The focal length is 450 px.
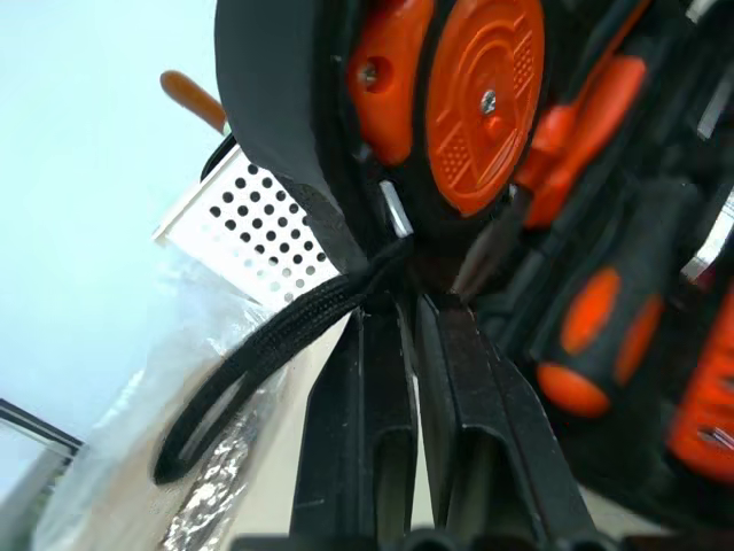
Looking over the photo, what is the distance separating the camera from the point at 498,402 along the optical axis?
62 millimetres

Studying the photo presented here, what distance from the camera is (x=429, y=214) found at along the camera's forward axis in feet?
0.28

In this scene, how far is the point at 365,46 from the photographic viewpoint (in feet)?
0.21

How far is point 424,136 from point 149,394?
36.0 cm

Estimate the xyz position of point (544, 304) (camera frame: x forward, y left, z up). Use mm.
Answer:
(154, -61, -9)

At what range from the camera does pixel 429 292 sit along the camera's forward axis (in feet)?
0.30

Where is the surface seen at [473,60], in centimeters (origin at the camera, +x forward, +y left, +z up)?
(7.9, -1.9, 3.8)

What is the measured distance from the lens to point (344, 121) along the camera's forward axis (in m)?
0.06

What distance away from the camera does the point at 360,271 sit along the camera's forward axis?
0.08 m

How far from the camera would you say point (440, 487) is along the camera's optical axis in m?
0.07

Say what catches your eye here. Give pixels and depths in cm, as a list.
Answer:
- orange tape measure (487, 103): 8.8 cm

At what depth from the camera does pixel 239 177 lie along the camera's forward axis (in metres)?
0.33

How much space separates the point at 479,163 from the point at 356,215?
0.04 m

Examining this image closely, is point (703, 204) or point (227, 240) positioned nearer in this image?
point (703, 204)

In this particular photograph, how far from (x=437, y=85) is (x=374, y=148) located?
0.052 ft

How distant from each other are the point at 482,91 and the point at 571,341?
3.42 inches

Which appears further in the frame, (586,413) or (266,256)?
(266,256)

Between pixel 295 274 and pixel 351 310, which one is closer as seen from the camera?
pixel 351 310
